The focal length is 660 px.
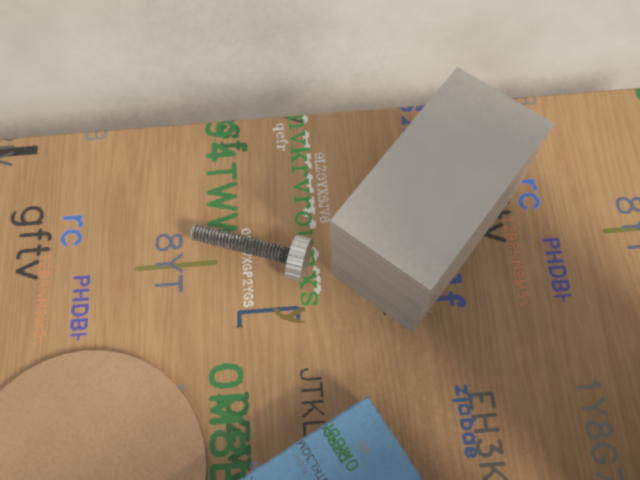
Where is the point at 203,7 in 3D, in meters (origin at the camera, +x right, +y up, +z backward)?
(-0.057, 0.113, -0.323)

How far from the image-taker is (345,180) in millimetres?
309

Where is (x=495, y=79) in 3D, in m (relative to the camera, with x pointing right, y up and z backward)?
(0.105, 0.096, -0.398)

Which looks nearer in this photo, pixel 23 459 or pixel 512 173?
pixel 512 173

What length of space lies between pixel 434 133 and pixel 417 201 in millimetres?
29

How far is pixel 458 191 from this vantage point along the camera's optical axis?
0.239m

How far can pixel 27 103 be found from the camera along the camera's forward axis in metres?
0.385

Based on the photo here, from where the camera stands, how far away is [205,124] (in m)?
0.323

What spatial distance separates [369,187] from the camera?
241mm

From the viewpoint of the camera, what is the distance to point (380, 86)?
15.59 inches

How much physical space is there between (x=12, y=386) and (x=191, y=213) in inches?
4.11

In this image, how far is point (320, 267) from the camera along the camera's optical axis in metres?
0.294

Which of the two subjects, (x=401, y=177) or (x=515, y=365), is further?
(x=515, y=365)

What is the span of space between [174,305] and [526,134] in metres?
0.162

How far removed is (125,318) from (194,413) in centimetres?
5.3

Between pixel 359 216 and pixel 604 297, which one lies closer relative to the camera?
pixel 359 216

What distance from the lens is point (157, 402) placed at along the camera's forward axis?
10.64 inches
